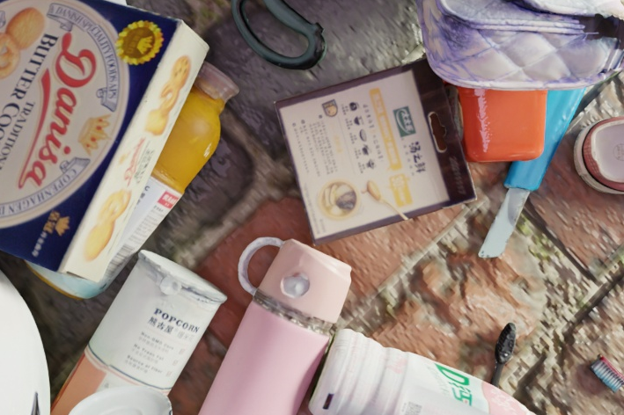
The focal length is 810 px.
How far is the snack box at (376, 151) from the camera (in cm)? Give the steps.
Endpoints: (294, 173), (457, 126)
Actual size ~ 12.8 cm
Size in pixels = sqrt((457 - 294)**2 + (173 - 126)**2) = 170 px
Distance from the camera = focal length * actual size / size in pixels = 810 * 12.8 / 170 = 61.0 cm
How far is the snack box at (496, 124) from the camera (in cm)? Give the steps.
Endpoints: (461, 124), (546, 124)
Actual size ~ 6.4 cm
Size in pixels = 546 - 461 = 85 px
Distance from the camera = focal length * actual size / size in pixels = 810 * 6.4 / 85 = 61.0 cm
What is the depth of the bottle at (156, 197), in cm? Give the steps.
Endpoints: (236, 85), (55, 289)
Actual size ~ 19.8 cm
Size in pixels = sqrt((236 - 55)**2 + (289 - 85)**2) = 273 px
Distance from the camera = focal length * actual size / size in pixels = 810 * 19.8 / 273 = 58.7 cm
